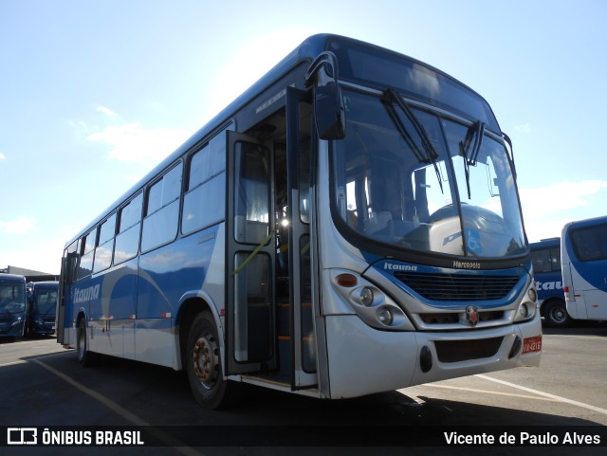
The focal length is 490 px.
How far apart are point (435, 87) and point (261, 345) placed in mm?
3186

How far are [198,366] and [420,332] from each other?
2.99 meters

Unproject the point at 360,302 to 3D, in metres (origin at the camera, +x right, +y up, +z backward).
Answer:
(0.44, -0.58, -3.78)

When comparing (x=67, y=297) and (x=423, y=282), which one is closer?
(x=423, y=282)

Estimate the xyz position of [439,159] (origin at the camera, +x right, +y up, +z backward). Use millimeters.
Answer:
(1289, 647, -4637)

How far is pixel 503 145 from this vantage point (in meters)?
5.49

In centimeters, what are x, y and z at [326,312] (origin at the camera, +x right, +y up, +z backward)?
(18, -66, -382)

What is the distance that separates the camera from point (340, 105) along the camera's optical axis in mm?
3898

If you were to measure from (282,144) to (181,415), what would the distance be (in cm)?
330

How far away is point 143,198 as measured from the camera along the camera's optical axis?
8.24m

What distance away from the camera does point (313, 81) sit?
168 inches

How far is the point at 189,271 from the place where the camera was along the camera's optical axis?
6031 millimetres

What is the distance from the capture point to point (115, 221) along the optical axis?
979 cm

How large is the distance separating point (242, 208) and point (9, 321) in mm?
22000

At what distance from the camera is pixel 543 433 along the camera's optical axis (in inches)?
171

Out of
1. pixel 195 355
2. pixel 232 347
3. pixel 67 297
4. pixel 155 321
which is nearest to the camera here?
pixel 232 347

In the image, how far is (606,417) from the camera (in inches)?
191

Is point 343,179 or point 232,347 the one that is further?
point 232,347

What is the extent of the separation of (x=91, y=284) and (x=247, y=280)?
7164 millimetres

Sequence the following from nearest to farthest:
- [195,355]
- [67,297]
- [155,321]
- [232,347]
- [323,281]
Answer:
[323,281] < [232,347] < [195,355] < [155,321] < [67,297]

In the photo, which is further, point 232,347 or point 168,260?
point 168,260

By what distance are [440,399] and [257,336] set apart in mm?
2496

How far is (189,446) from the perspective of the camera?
4.34m
